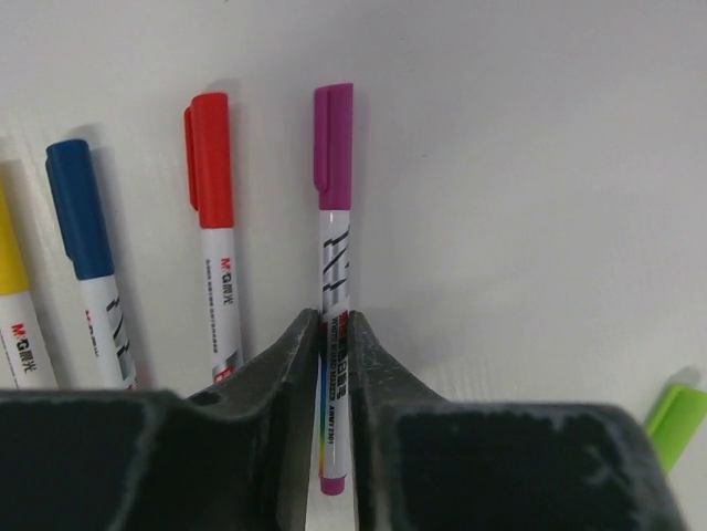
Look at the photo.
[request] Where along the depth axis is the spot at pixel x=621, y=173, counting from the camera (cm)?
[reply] 16.5
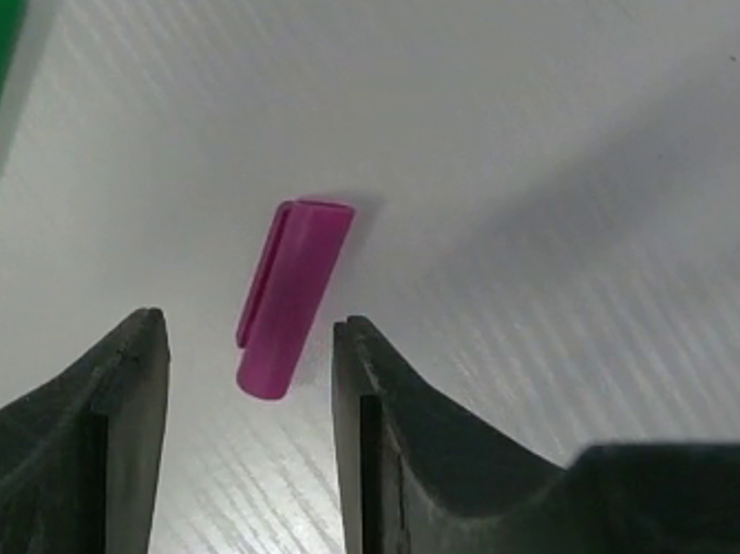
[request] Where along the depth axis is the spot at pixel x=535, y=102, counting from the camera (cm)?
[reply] 16.5
